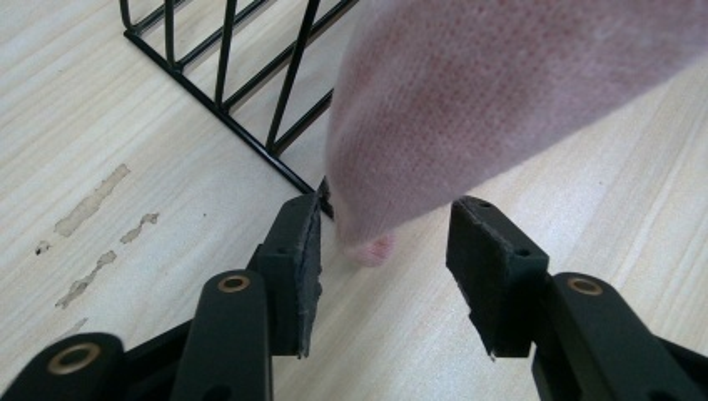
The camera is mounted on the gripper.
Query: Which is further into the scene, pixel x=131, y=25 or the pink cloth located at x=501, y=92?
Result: Pixel x=131, y=25.
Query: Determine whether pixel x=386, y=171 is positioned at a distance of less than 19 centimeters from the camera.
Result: Yes.
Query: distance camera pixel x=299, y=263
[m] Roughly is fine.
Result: 0.07 meters.
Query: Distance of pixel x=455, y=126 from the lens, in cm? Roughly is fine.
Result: 6 centimeters.
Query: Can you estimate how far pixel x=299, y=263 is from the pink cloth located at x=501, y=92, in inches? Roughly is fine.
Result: 2 inches.
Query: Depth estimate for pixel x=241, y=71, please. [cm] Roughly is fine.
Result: 18 centimeters.
